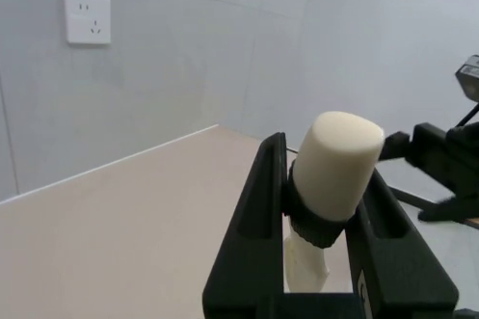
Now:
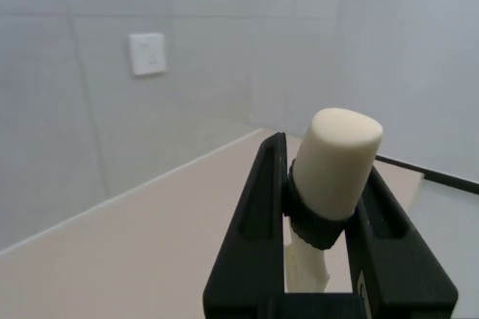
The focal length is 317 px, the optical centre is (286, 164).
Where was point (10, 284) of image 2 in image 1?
out of view
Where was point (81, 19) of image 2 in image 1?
out of view
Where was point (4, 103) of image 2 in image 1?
out of view
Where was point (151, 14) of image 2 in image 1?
out of view
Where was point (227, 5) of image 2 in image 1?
out of view
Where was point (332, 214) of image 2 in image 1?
on the gripper
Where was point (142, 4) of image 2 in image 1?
out of view
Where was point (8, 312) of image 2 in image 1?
out of view
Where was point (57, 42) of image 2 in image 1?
out of view
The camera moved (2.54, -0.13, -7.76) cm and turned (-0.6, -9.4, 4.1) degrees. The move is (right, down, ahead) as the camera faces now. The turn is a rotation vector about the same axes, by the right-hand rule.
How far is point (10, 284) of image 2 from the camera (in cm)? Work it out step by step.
Match in image 1: out of view, so can't triangulate
Estimated depth ≈ 50.9 cm
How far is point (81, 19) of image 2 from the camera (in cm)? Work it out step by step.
Match in image 1: out of view, so can't triangulate
Estimated depth ≈ 57.9 cm
